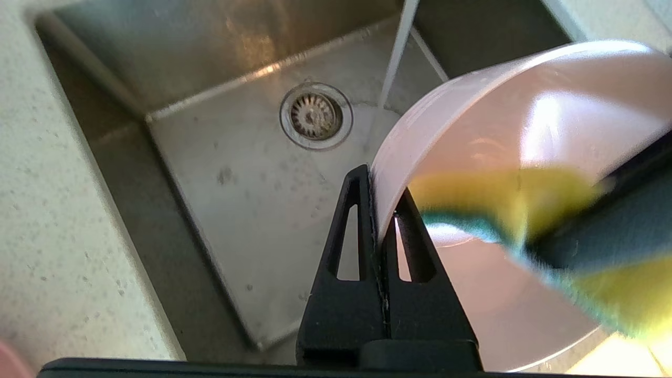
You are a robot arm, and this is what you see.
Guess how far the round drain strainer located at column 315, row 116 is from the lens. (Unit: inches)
21.2 inches

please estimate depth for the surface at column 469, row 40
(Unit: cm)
48.3 centimetres

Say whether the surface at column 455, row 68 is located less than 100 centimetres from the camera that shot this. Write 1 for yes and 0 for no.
1

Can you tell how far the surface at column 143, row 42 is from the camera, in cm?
34.8 centimetres

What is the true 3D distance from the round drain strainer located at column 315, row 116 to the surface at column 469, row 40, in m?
0.246 metres

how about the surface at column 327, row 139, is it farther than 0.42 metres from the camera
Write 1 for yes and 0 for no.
1

